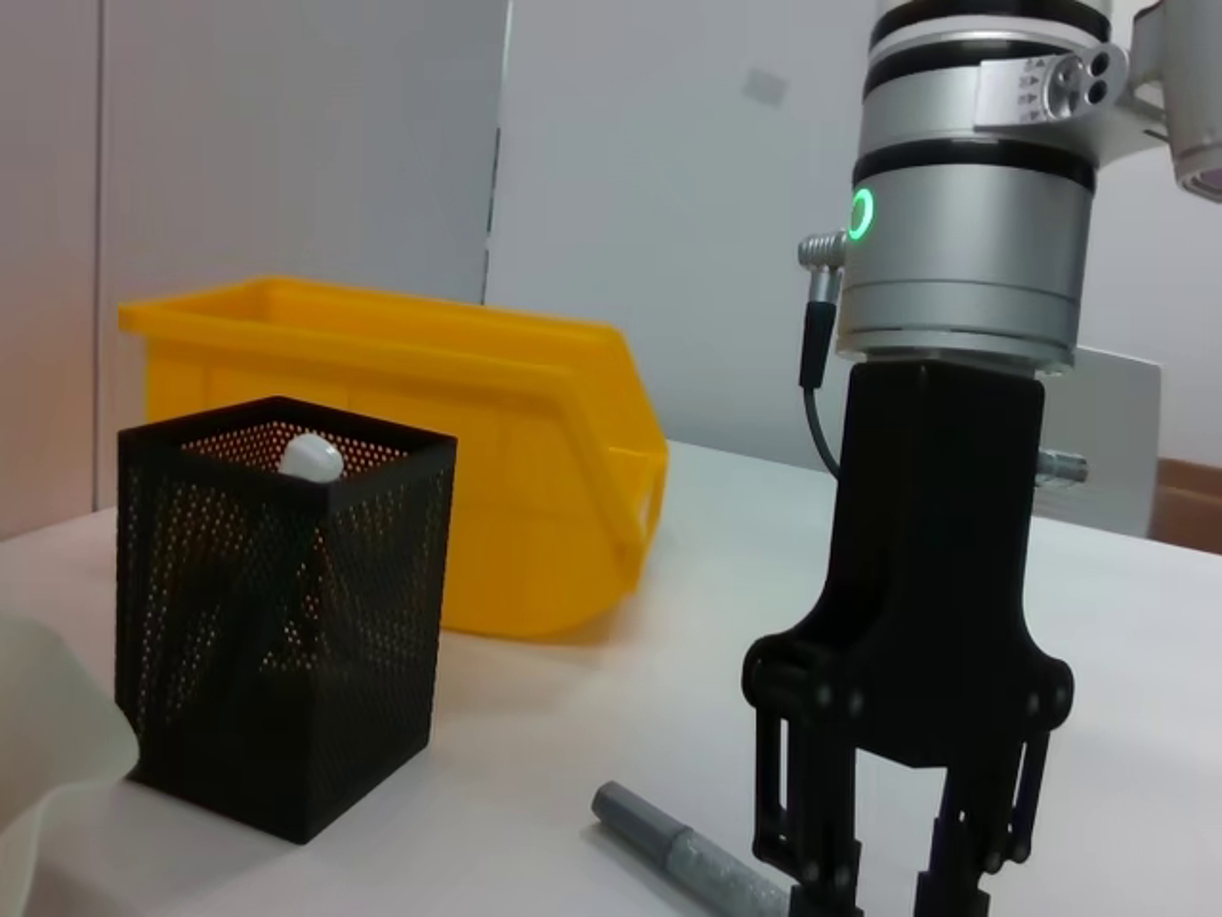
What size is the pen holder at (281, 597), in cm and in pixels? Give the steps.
Real size: about 13.8 cm
Edge pixels: (252, 826), (291, 400)
Apparent size = sqrt((291 - 252)^2 + (826 - 400)^2) = 428 px
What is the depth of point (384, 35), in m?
0.747
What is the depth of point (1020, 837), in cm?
27.6
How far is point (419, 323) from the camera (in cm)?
58.3
